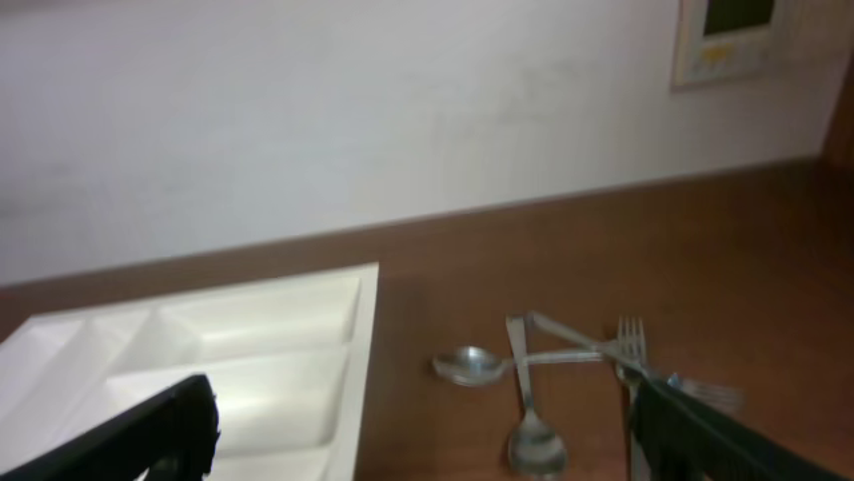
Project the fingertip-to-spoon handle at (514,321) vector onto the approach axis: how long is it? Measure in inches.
I'd say 11.6 in.
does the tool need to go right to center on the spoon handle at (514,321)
Yes.
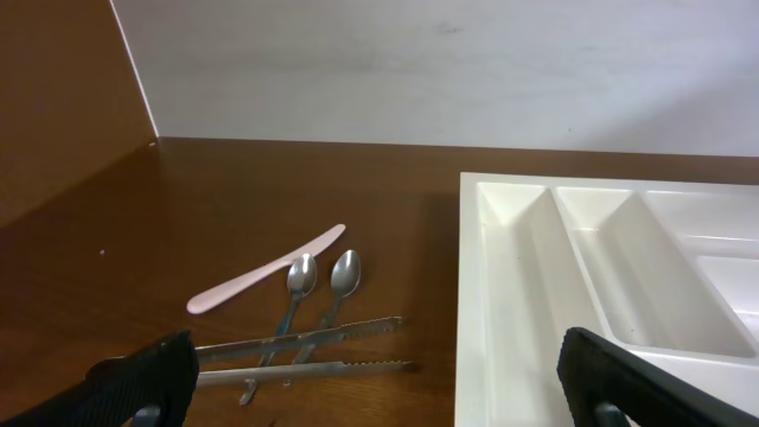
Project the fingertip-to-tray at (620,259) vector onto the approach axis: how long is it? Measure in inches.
I'd say 9.8 in.
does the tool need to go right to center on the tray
Yes.
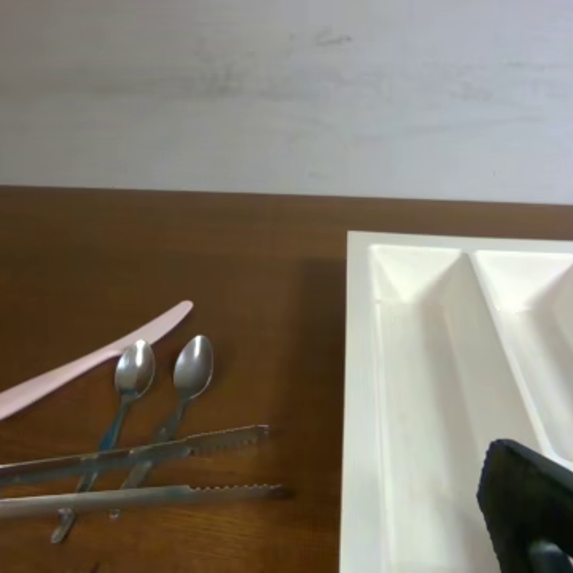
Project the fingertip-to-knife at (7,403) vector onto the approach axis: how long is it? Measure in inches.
I'd say 8.0 in.
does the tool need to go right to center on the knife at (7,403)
No.
